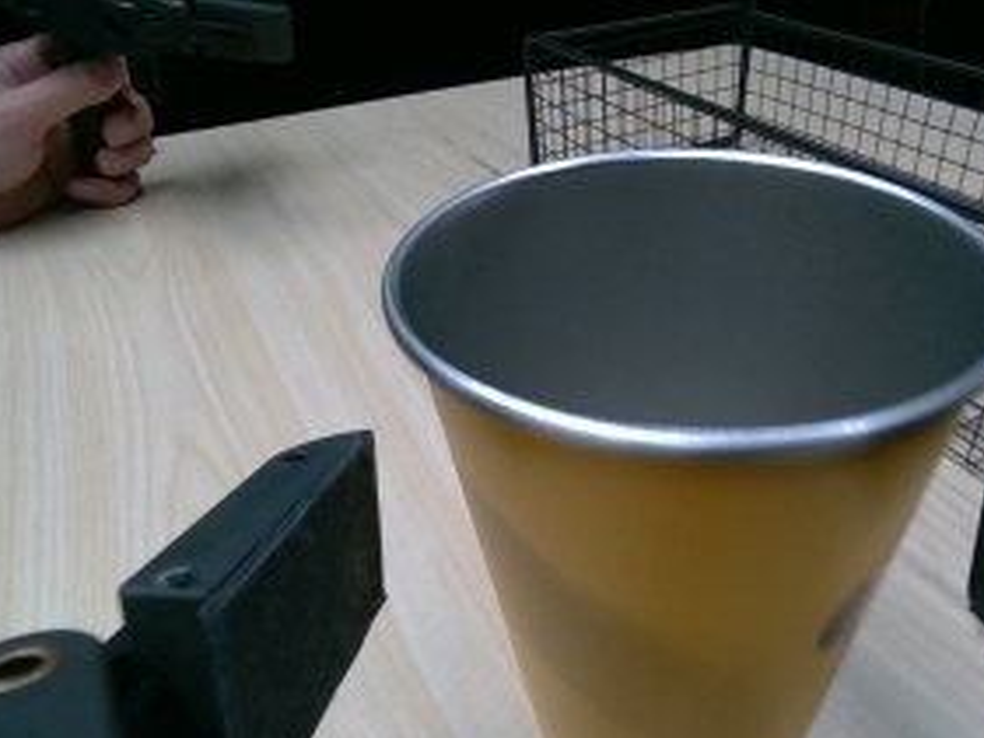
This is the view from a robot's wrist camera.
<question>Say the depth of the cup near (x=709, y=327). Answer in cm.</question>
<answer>15.1 centimetres</answer>
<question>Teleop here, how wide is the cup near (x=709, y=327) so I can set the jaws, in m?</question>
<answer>0.074 metres</answer>
